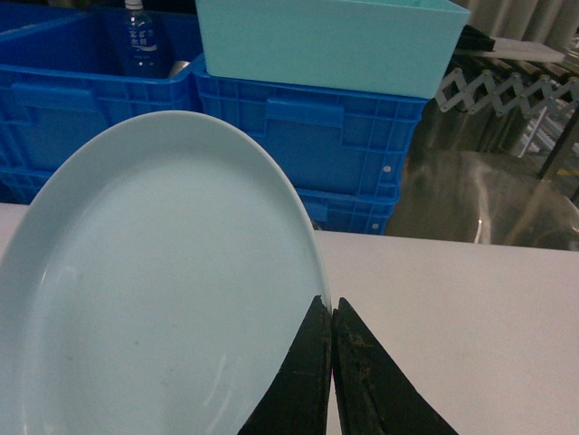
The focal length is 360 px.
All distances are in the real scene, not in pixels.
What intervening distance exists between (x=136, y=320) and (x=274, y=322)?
7.0 cm

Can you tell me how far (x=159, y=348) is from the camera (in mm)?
144

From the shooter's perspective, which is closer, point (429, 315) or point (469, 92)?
point (429, 315)

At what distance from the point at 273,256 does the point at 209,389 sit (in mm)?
53

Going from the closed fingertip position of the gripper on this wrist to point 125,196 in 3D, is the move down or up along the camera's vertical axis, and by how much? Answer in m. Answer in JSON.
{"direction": "up", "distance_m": 0.037}

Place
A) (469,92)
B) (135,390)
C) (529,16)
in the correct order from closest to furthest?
(135,390)
(469,92)
(529,16)

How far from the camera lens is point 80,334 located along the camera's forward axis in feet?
0.54

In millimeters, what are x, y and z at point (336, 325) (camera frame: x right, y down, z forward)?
(10, 24, 85)

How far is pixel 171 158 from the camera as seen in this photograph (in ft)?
0.53

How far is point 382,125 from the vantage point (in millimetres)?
491

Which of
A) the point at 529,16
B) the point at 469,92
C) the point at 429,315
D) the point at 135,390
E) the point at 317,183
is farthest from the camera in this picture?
the point at 529,16

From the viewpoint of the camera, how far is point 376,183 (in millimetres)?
548

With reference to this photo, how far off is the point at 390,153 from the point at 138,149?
1.360ft

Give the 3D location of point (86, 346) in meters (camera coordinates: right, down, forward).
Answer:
(-0.094, 0.055, 0.162)

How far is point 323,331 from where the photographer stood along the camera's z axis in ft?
0.27

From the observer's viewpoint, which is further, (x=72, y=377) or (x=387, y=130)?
(x=387, y=130)

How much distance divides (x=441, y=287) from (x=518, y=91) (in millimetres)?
1076

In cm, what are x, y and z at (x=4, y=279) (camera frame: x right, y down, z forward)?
(-13.6, 2.5, 16.7)

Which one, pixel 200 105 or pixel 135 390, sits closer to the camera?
pixel 135 390

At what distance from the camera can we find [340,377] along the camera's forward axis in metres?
0.08

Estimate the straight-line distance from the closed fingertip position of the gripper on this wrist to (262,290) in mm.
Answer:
34

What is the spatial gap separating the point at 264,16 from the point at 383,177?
10.55 inches

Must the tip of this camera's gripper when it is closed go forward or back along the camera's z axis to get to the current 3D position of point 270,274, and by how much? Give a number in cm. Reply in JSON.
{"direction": "forward", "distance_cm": 2.7}

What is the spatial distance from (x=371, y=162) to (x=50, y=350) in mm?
450

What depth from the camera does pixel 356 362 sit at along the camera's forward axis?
2.92 inches

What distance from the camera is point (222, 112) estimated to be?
50.6 centimetres

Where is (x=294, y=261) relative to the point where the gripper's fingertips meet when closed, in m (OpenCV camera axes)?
(-0.010, -0.010, 0.023)
